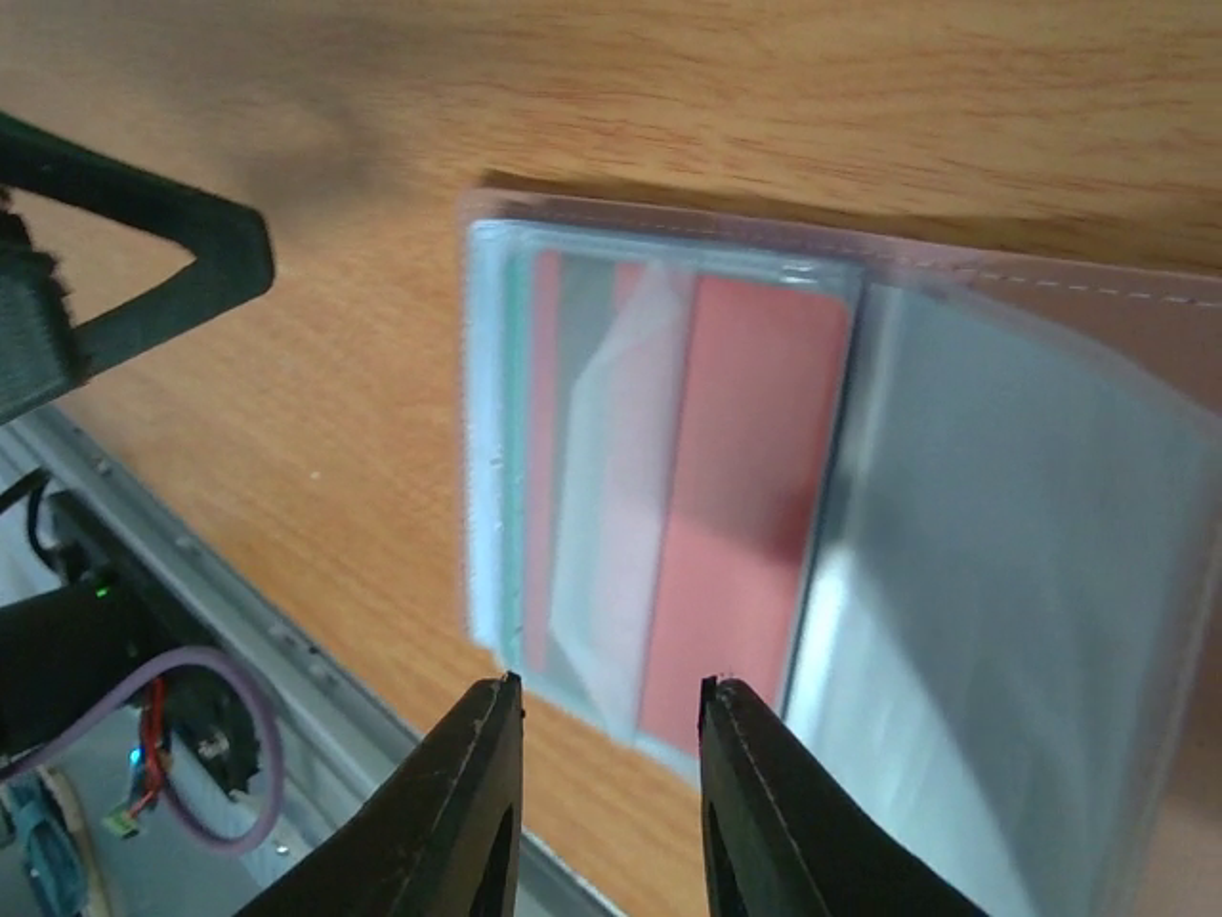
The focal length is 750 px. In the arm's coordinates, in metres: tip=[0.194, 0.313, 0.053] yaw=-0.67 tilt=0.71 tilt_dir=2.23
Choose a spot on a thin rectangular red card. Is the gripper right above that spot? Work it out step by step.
Thin rectangular red card: at (743, 499)
Going straight down, the gripper lands at: (742, 621)
Gap right in the image ≈ -0.001 m
Gap up in the image ≈ 0.021 m
Image right, in the arm's axes = (cos(yaw), sin(yaw)) = (cos(-0.67), sin(-0.67)) = (0.784, -0.621)
Image up, in the arm's axes = (-sin(yaw), cos(yaw)) = (0.621, 0.784)
Move = gap right × image right + gap up × image up = -0.001 × (0.784, -0.621) + 0.021 × (0.621, 0.784) = (0.012, 0.017) m
Target = tip + move = (0.194, 0.313) + (0.012, 0.017) = (0.206, 0.330) m
Distance to move = √(0.012² + 0.017²) = 0.021 m
Lined up (within 0.02 m)? 0.021 ≥ 0.02, so no
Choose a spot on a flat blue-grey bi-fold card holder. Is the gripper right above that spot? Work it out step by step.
Flat blue-grey bi-fold card holder: at (841, 478)
Going straight down, the gripper lands at: (742, 621)
Gap right in the image ≈ 0.013 m
Gap up in the image ≈ 0.026 m
Image right, in the arm's axes = (cos(yaw), sin(yaw)) = (cos(-0.67), sin(-0.67)) = (0.784, -0.621)
Image up, in the arm's axes = (-sin(yaw), cos(yaw)) = (0.621, 0.784)
Move = gap right × image right + gap up × image up = 0.013 × (0.784, -0.621) + 0.026 × (0.621, 0.784) = (0.026, 0.012) m
Target = tip + move = (0.194, 0.313) + (0.026, 0.012) = (0.220, 0.325) m
Distance to move = √(0.026² + 0.012²) = 0.029 m
Lined up (within 0.02 m)? 0.029 ≥ 0.02, so no
